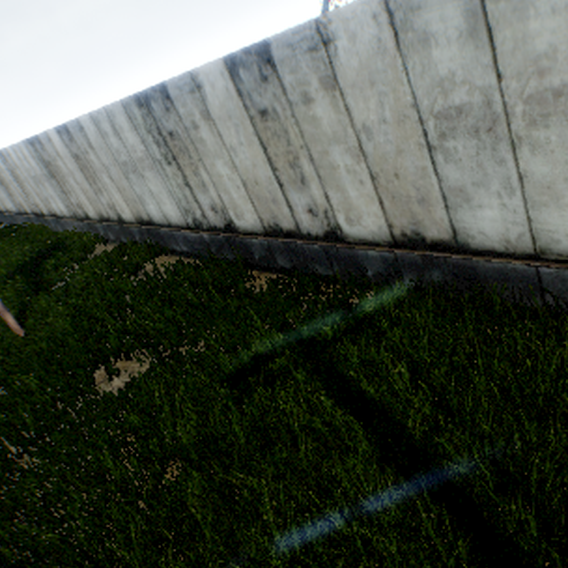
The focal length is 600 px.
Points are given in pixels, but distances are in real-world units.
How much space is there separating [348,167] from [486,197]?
7.73ft

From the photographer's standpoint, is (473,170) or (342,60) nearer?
(473,170)

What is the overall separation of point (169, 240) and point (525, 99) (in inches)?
472

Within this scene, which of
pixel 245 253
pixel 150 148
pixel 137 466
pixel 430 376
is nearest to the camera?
pixel 430 376

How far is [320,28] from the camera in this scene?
7.69m

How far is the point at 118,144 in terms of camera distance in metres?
15.6

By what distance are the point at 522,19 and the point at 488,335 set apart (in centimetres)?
336

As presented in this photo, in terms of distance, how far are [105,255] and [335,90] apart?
40.7 ft

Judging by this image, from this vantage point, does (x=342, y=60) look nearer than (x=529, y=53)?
No

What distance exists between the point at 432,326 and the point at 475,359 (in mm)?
801

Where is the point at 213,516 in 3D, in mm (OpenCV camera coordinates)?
(-706, 2359, 5833)

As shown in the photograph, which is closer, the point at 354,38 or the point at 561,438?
the point at 561,438

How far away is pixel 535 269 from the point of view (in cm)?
664

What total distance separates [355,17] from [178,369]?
525 centimetres

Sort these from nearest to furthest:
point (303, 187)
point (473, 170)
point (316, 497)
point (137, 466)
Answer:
point (316, 497) → point (473, 170) → point (137, 466) → point (303, 187)

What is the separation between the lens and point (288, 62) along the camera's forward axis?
852 cm

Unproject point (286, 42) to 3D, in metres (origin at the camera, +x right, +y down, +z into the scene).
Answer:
(0.10, -2.96, 8.34)

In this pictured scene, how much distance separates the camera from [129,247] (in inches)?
730

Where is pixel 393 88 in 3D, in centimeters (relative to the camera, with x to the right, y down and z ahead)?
(127, -213, 718)

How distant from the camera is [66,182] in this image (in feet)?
71.8

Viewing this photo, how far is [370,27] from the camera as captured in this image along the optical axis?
7005 mm

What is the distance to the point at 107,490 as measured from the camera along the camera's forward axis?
7.59 m

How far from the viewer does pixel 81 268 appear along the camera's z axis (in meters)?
19.8
